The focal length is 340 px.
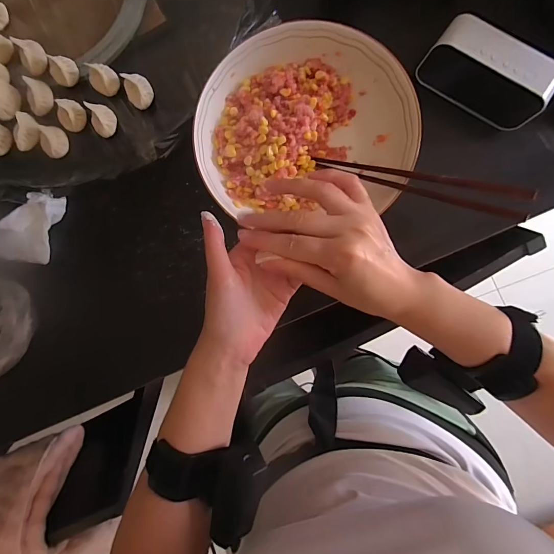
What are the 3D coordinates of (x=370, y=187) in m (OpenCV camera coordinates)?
(0.110, -0.110, 0.411)

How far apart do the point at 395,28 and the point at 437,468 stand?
2.025 ft

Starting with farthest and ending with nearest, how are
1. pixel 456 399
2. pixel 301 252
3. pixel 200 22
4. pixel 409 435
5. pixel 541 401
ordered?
pixel 200 22
pixel 409 435
pixel 456 399
pixel 541 401
pixel 301 252

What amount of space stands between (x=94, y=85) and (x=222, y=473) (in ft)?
1.612

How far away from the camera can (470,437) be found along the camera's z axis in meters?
0.438

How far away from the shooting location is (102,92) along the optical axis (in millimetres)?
427

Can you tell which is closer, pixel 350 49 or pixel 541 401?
pixel 541 401

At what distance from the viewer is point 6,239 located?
0.452m

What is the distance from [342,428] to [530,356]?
7.38 inches

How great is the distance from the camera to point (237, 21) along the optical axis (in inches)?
17.13

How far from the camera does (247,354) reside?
0.915 ft

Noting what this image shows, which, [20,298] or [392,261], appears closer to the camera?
[392,261]

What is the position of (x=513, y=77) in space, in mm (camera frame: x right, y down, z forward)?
(269, -232, 399)

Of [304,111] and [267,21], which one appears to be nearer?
[304,111]

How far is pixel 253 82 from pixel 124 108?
188 millimetres

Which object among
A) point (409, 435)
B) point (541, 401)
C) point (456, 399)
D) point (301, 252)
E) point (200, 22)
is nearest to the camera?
point (301, 252)

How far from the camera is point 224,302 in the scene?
0.256m

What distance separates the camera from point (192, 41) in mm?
442

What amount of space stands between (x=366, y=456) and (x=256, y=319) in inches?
6.63

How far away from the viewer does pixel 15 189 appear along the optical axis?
45.6cm

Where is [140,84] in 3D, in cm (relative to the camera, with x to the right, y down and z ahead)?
(-18.4, -26.0, 41.7)

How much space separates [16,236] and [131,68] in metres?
0.298

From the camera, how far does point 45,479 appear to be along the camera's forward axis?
537mm
